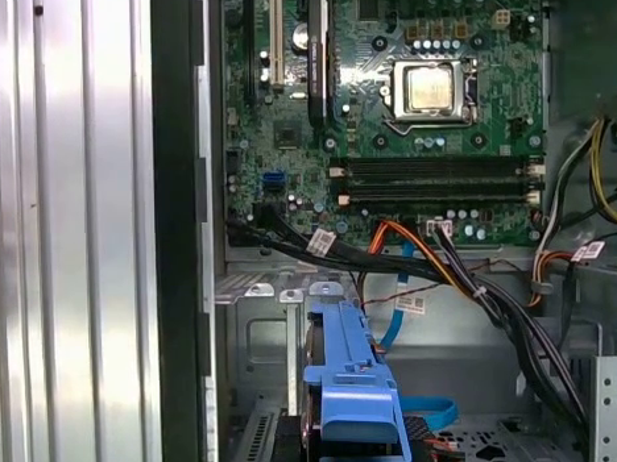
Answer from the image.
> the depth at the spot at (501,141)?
0.403 m
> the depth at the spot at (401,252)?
0.377 m
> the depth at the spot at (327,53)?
0.345 m
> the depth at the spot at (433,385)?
0.428 m
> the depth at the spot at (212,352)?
0.261 m
